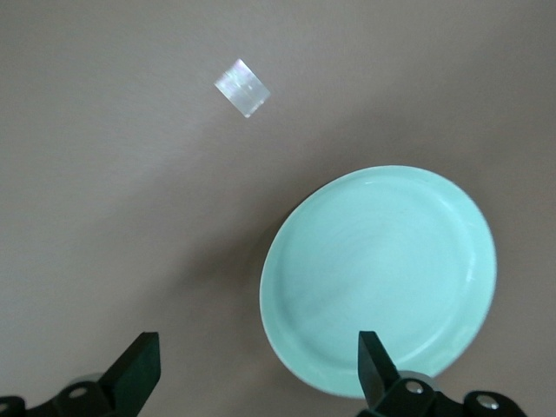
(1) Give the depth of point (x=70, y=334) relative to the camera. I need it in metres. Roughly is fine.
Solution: approx. 0.23m
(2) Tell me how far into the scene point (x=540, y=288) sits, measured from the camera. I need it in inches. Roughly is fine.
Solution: approx. 11in
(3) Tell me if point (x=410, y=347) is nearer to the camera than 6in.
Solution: no
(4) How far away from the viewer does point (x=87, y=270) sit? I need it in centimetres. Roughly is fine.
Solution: approx. 23cm
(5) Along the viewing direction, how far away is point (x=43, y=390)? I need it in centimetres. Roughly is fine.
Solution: approx. 24cm
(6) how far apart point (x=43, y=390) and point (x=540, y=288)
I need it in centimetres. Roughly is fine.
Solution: approx. 39cm
